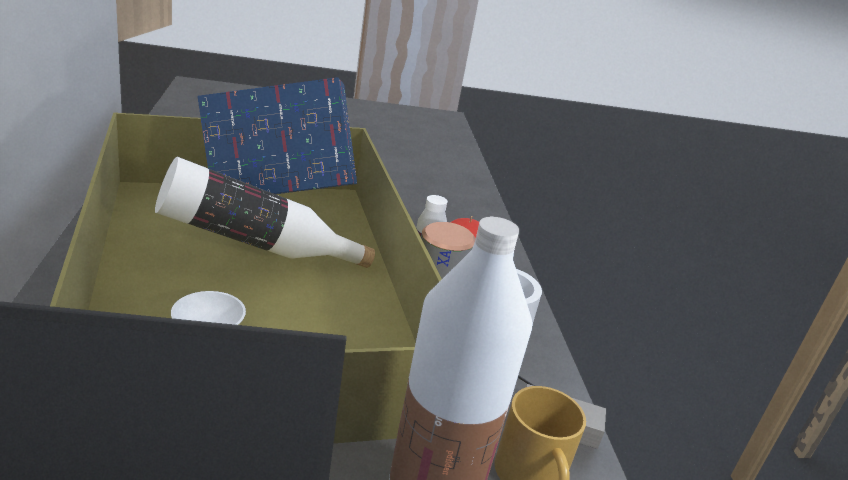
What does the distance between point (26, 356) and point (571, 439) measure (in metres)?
0.47

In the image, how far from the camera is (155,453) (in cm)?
52.3

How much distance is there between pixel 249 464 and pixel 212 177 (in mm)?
441

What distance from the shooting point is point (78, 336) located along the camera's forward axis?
0.50 m

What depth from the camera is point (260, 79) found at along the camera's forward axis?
184.41 inches

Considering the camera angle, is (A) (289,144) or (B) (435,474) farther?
(A) (289,144)

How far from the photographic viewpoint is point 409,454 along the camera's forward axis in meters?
0.58

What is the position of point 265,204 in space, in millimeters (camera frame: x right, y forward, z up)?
(-207, 897, 46)

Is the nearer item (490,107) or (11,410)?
(11,410)

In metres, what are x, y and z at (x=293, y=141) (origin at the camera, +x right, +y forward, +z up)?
(-0.187, 0.985, 0.141)

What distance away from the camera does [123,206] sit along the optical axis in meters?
1.05

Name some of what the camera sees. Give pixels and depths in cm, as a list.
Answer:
- bowl (209,308): 85.6 cm

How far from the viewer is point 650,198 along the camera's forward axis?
396.0 centimetres

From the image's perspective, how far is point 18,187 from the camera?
112.4 centimetres

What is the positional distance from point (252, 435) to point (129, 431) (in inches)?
3.58

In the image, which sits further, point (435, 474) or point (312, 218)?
point (312, 218)

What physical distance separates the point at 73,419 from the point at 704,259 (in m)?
3.30

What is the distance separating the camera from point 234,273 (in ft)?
3.10
